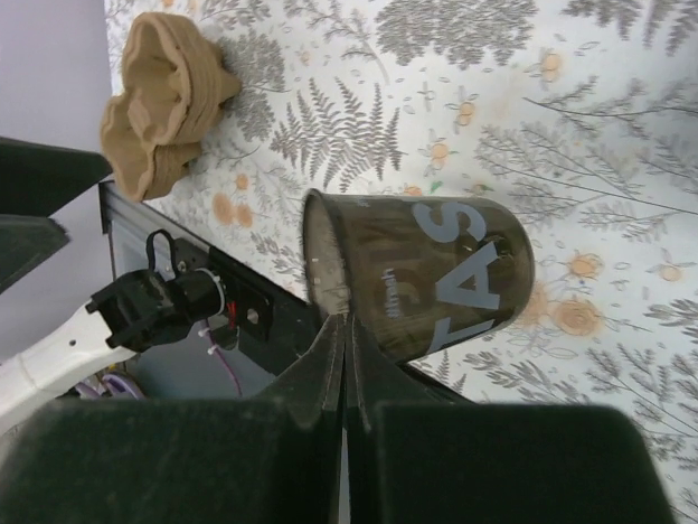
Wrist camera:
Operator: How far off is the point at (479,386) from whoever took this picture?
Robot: That's 0.37 m.
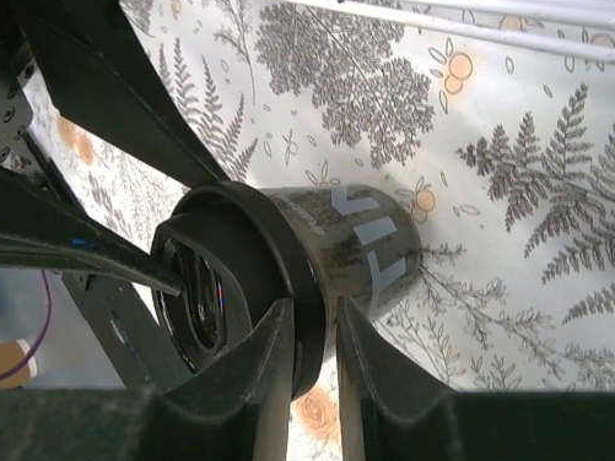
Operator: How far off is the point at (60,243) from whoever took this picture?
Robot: That's 0.14 m.
